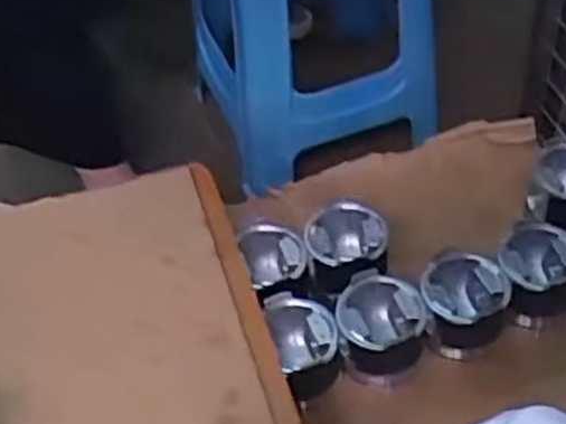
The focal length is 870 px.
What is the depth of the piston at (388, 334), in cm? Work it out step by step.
Edge pixels: (379, 273), (379, 383)
Real size ≈ 12.2 cm
Size in the image = 383 − 273 = 110 px
Depth = focal length × real size / size in the image = 870 × 12.2 / 110 = 96.5 cm
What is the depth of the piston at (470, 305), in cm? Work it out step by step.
Edge pixels: (461, 251), (461, 358)
Real size ≈ 12.2 cm
Size in the image = 358 − 251 = 107 px
Depth = focal length × real size / size in the image = 870 × 12.2 / 107 = 99.2 cm
